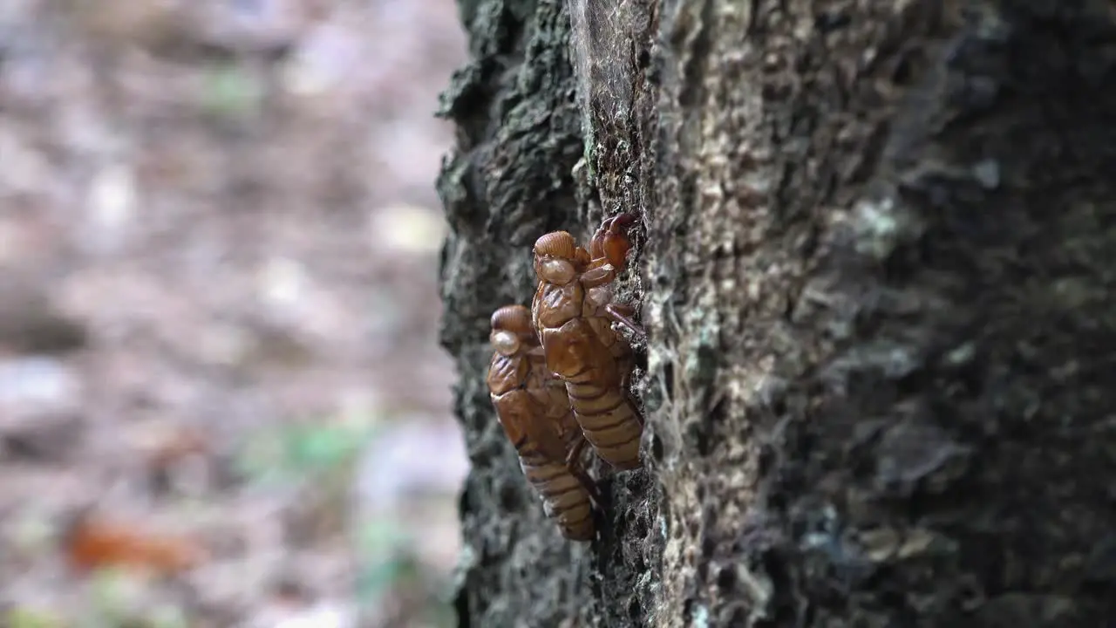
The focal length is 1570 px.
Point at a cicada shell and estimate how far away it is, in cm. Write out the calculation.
Position in the image: (589, 337)
Opposite edges: (569, 235), (616, 467)
Apparent size = √((616 − 569)² + (467 − 235)²) = 237 px
Physical size ≈ 2.8 cm
Distance from the camera = focal length × physical size ÷ apparent size = 1570 × 2.8 ÷ 237 = 18.5 cm
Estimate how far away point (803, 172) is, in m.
0.148
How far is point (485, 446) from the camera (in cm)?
23.7
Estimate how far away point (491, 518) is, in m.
0.240
